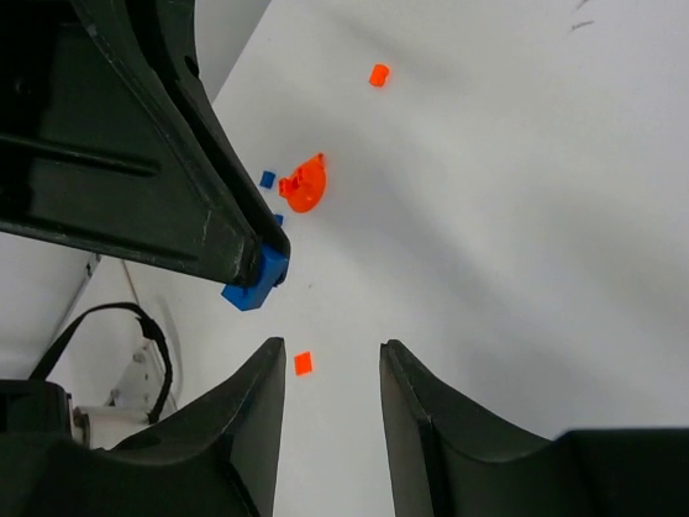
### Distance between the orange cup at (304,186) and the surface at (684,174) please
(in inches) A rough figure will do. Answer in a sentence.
The Euclidean distance from the orange cup at (304,186) to the surface at (684,174) measures 11in.

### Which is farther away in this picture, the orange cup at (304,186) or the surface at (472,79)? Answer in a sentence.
In this photo, of the orange cup at (304,186) and the surface at (472,79), the more distant one is the orange cup at (304,186).

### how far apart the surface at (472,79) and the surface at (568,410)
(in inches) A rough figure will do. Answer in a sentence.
The real-world distance between the surface at (472,79) and the surface at (568,410) is approximately 9in.

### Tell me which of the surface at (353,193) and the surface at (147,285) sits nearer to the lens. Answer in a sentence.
For the surface at (353,193) versus the surface at (147,285), closer to the camera is the surface at (353,193).

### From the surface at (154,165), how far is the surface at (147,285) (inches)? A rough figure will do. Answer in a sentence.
In the real scene, the surface at (154,165) and the surface at (147,285) are separated by 20in, point to point.

